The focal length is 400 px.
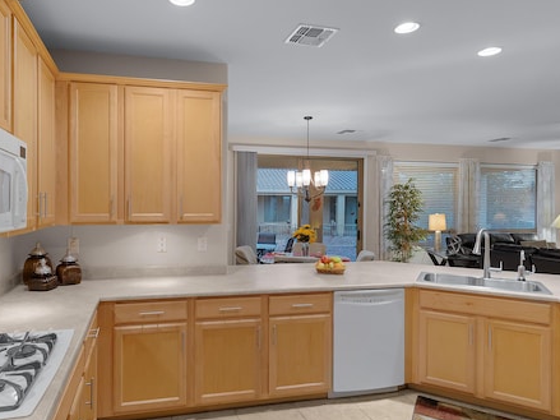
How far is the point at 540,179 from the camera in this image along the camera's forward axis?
870 centimetres

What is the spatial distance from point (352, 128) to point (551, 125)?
2721mm

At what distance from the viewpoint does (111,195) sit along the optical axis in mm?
2682

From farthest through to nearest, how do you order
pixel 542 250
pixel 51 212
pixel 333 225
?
pixel 333 225 → pixel 542 250 → pixel 51 212

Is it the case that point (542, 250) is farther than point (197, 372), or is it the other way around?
point (542, 250)

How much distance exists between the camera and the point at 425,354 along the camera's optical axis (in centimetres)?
320

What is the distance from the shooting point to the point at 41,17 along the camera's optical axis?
2.33 m

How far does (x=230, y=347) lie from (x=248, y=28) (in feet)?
7.09

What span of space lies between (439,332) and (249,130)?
4.23m

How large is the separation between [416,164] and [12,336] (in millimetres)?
7517

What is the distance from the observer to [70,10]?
89.8 inches

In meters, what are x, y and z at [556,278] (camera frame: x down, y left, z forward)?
(0.54, -2.15, 3.47)

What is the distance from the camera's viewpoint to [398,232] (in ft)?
24.6

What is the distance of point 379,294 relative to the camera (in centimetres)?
312

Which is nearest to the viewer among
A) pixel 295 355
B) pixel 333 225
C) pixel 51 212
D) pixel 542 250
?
pixel 51 212

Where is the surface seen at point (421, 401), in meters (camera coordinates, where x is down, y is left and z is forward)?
(1.42, -1.03, 3.14)

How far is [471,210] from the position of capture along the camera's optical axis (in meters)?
8.21

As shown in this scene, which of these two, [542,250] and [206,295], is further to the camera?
[542,250]

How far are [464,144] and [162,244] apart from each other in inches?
267

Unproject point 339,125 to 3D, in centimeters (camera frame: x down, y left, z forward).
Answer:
(-125, -85, 610)

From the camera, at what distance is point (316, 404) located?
2.98 m

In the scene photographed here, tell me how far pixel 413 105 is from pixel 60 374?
4.68 meters
